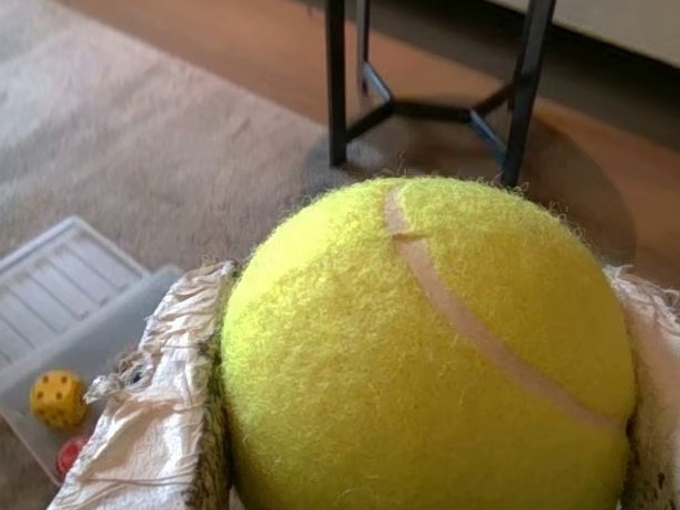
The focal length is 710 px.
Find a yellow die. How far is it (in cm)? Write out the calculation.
Location: (57, 391)
Endpoints: (58, 370), (58, 429)
Apparent span = 429 - 370 = 59 px
Real span ≈ 7.0 cm
Depth = focal length × real span / apparent span = 710 × 7.0 / 59 = 84.2 cm
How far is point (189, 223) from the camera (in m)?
1.065
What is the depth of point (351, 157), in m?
1.163
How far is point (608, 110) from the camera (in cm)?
126.0
